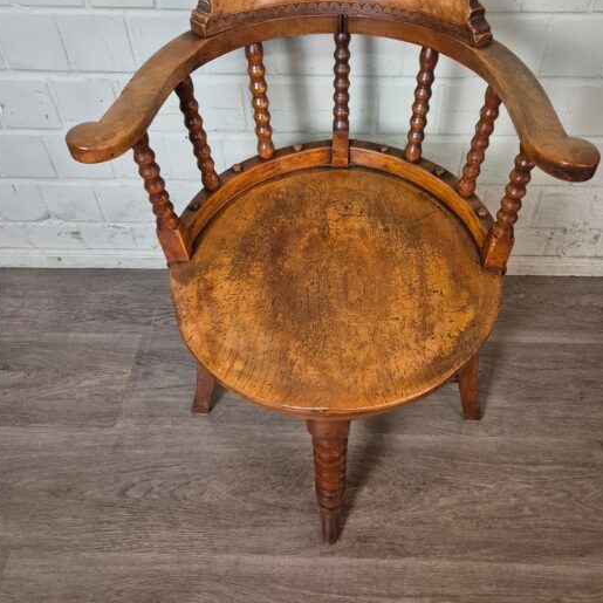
> Where along the depth axis is the round wooden seat, counting from the camera? Roughly is fine. Tell me briefly.
Estimated at 1.2 m.
> Could you tell me the width of the round wooden seat? Roughly is fine. Answer in a sentence.
I'd estimate 0.4 m.
> Estimate the distance between the camera and the wooden chair. Roughly is fine. Tell me briefly.
Depth: 1.3 m.
> Estimate depth: the chair back rail. Roughly is fine. Answer in a sentence.
It's about 1.3 m away.
